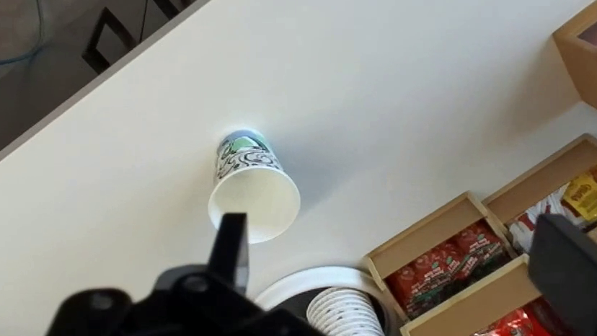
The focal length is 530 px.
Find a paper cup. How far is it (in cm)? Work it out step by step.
Pixel: (254, 192)
Edges: (209, 214), (281, 166)
Span in the image = √((281 − 209)² + (214 − 166)²) = 87 px
Physical span ≈ 8.2 cm
Distance from the camera = focal length × physical span ÷ span in the image = 530 × 8.2 ÷ 87 = 50.0 cm
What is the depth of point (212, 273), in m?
0.120
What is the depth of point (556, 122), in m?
0.661
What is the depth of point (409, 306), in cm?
65.3
